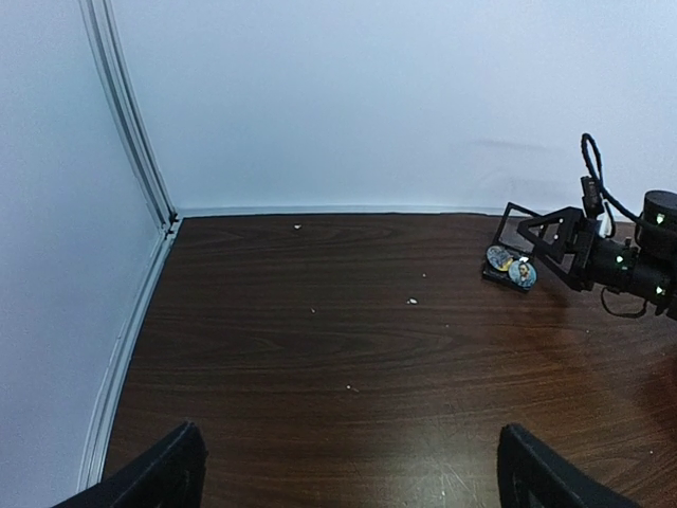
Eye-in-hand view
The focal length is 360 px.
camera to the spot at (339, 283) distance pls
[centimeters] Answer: It's 47.0 centimeters away.
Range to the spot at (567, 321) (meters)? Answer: Maybe 0.422 meters.
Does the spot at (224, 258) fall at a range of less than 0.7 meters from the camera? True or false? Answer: True
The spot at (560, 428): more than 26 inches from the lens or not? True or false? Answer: False
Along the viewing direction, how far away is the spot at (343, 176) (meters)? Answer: 0.561 meters or so.
